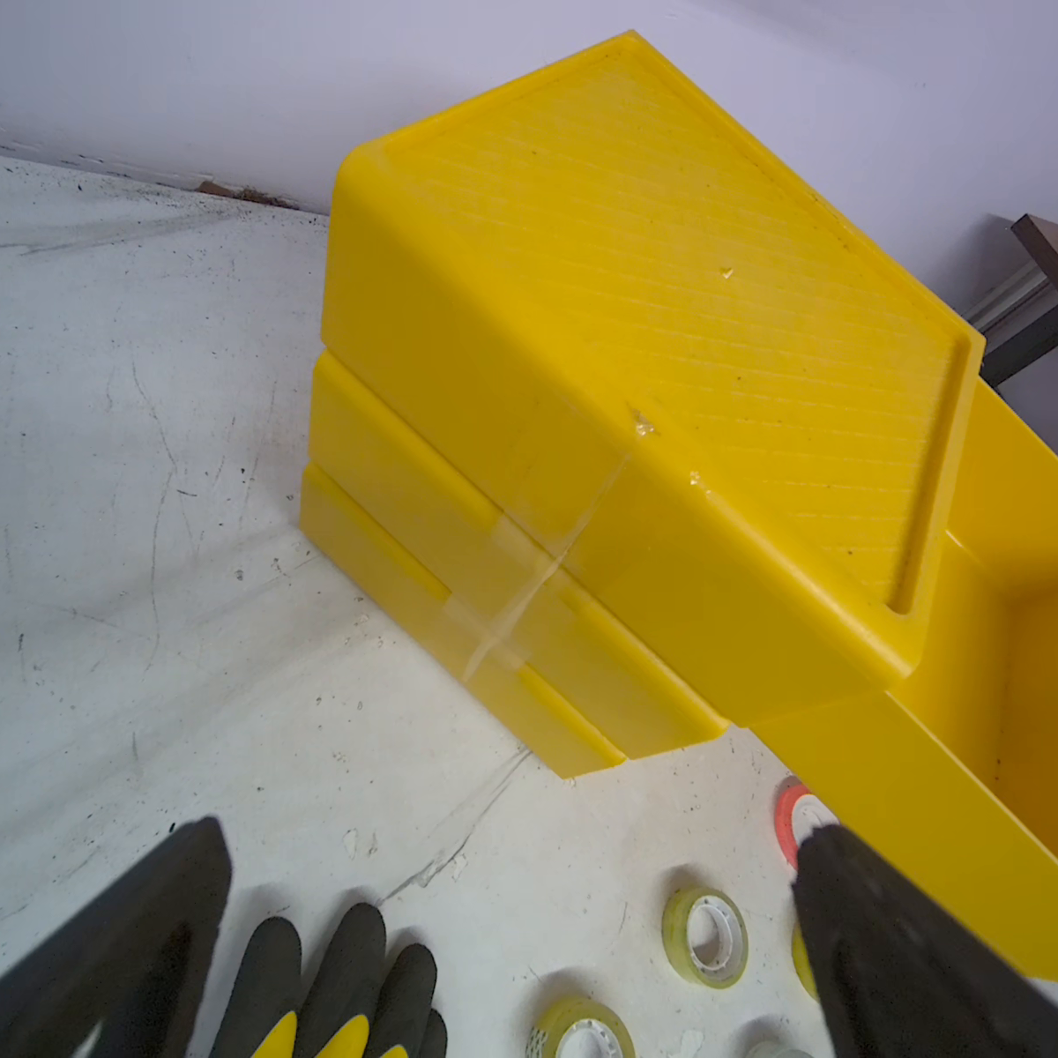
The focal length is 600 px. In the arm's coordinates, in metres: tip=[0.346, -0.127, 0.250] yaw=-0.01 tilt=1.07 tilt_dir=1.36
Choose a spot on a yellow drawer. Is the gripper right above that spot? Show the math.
Yellow drawer: at (613, 310)
Spot straight below the gripper: (350, 903)
Gap right in the picture ≈ 0.030 m
Gap up in the picture ≈ 0.138 m
Picture right, in the arm's axes = (cos(yaw), sin(yaw)) = (cos(-0.01), sin(-0.01)) = (1.000, -0.010)
Picture up, in the arm's axes = (-sin(yaw), cos(yaw)) = (0.010, 1.000)
Move = gap right × picture right + gap up × picture up = 0.030 × (1.000, -0.010) + 0.138 × (0.010, 1.000) = (0.031, 0.138) m
Goal = tip + move = (0.346, -0.127) + (0.031, 0.138) = (0.377, 0.011) m
Distance to move = √(0.031² + 0.138²) = 0.141 m
Lined up (within 0.02 m)? 0.141 ≥ 0.02, so no
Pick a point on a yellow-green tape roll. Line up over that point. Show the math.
Yellow-green tape roll: at (706, 945)
Spot straight below the gripper: (350, 903)
Gap right in the picture ≈ 0.194 m
Gap up in the picture ≈ -0.017 m
Picture right, in the arm's axes = (cos(yaw), sin(yaw)) = (cos(-0.01), sin(-0.01)) = (1.000, -0.010)
Picture up, in the arm's axes = (-sin(yaw), cos(yaw)) = (0.010, 1.000)
Move = gap right × picture right + gap up × picture up = 0.194 × (1.000, -0.010) + (-0.017) × (0.010, 1.000) = (0.194, -0.019) m
Goal = tip + move = (0.346, -0.127) + (0.194, -0.019) = (0.540, -0.146) m
Distance to move = √(0.194² + (-0.019)²) = 0.195 m
Already lined up (within 0.02 m)? 0.195 ≥ 0.02, so no
